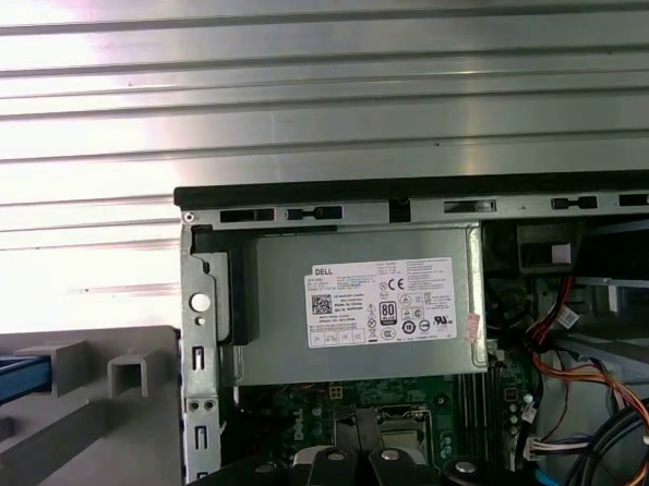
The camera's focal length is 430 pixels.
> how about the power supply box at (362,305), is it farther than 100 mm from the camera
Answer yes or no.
yes
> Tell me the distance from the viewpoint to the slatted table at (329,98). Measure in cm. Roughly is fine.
Looking through the camera, the slatted table at (329,98) is about 39 cm away.
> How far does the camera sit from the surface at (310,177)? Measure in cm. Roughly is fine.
In this image, the depth of the surface at (310,177) is roughly 39 cm.
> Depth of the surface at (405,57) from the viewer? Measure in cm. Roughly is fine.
Along the camera's viewing axis, the surface at (405,57) is 39 cm out.
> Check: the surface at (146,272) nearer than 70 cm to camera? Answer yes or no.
yes
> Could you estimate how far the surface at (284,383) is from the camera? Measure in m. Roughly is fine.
In camera coordinates, the surface at (284,383) has a depth of 0.22 m.
